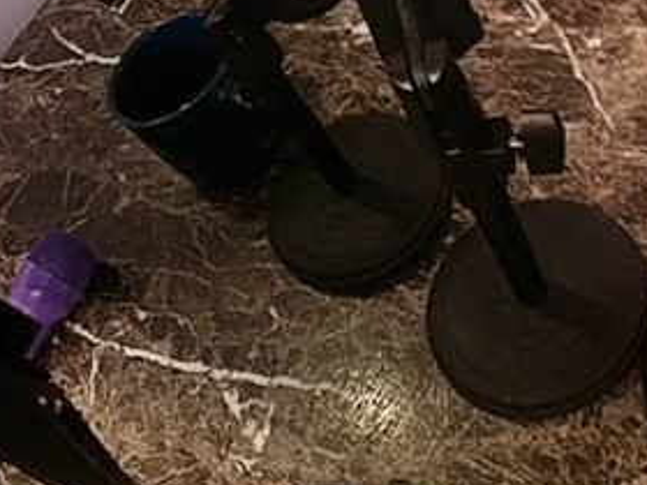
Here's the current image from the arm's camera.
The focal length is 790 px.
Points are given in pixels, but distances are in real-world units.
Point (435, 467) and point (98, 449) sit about 18 centimetres from each other.
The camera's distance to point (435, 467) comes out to 37 centimetres.
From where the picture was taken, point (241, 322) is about 46 centimetres away.
